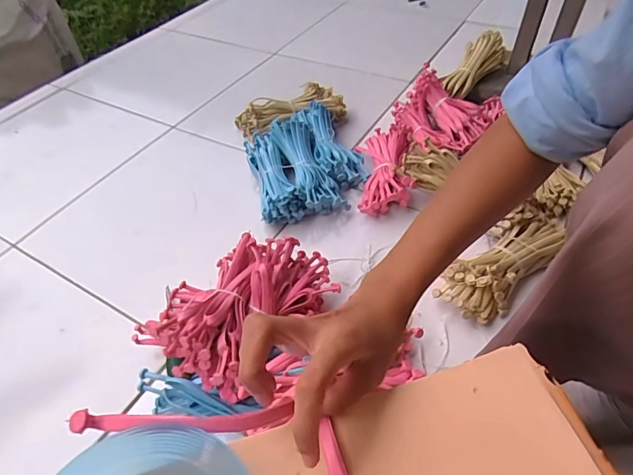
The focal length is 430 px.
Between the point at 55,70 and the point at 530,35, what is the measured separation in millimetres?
1258

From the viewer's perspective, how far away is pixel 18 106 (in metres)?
1.006

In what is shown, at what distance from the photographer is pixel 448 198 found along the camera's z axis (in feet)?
1.108

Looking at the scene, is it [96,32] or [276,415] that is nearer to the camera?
[276,415]

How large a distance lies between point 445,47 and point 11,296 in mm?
1077

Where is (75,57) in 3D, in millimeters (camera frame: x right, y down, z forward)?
(-773, -577, 1367)

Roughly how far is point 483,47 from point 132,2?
157.1cm

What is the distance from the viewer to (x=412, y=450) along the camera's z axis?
0.854ft

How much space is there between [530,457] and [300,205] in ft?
1.645

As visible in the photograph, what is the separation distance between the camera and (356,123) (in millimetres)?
919

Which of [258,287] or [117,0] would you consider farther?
[117,0]

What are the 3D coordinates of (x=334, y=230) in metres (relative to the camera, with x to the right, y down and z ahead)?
(0.030, -0.012, 0.740)

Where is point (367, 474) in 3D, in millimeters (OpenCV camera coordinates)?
(30, 138, 253)

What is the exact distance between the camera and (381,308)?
29.6cm

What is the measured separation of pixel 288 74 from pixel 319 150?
0.486 m

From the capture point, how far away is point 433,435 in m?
0.265

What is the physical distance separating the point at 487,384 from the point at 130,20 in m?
1.950

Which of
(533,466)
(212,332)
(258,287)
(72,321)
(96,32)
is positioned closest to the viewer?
(533,466)

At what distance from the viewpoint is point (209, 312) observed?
49.0cm

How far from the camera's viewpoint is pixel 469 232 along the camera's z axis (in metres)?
0.332

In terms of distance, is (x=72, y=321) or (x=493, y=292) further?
(x=72, y=321)

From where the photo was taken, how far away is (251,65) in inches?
57.77

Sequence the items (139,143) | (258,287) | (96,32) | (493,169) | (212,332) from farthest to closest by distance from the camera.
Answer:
(96,32) > (139,143) > (258,287) > (212,332) > (493,169)
